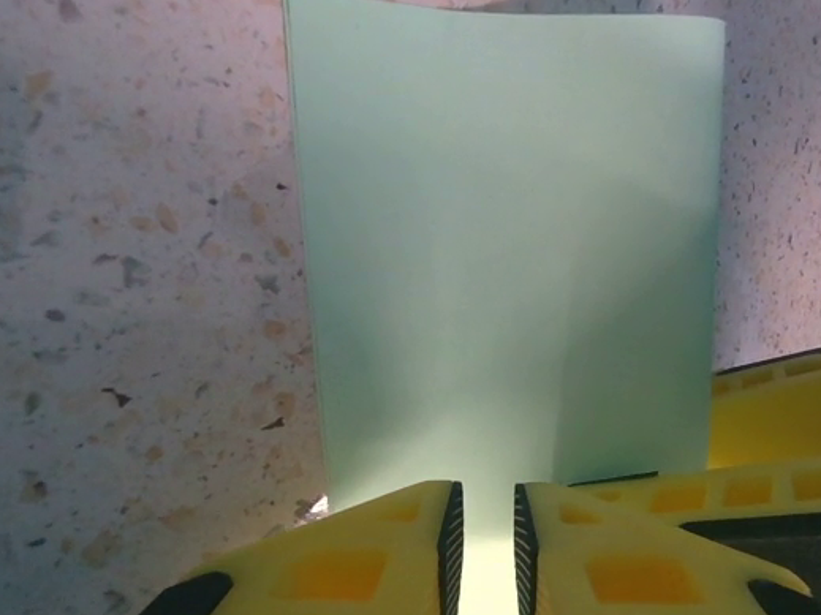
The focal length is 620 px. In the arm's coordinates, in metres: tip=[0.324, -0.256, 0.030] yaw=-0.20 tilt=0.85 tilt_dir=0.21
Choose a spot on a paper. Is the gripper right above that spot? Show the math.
Paper: pixel (505, 237)
Spot straight below the gripper: (405, 466)
Error right in the picture ≈ 0.023 m
Error up in the picture ≈ 0.039 m
Picture right, in the arm's axes = (cos(yaw), sin(yaw)) = (cos(-0.20), sin(-0.20)) = (0.980, -0.199)
Picture up, in the arm's axes = (-sin(yaw), cos(yaw)) = (0.199, 0.980)
Move = error right · picture right + error up · picture up = 0.023 · (0.980, -0.199) + 0.039 · (0.199, 0.980) = (0.030, 0.034) m
Target = tip + move = (0.324, -0.256) + (0.030, 0.034) = (0.354, -0.222) m
Distance to move = √(0.030² + 0.034²) = 0.045 m
Lined up (within 0.02 m)? 0.045 ≥ 0.02, so no
